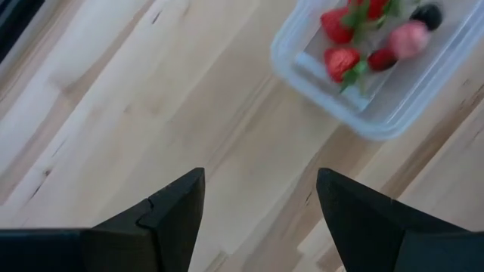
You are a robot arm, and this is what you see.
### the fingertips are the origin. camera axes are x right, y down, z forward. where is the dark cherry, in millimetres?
(151, -128, 103)

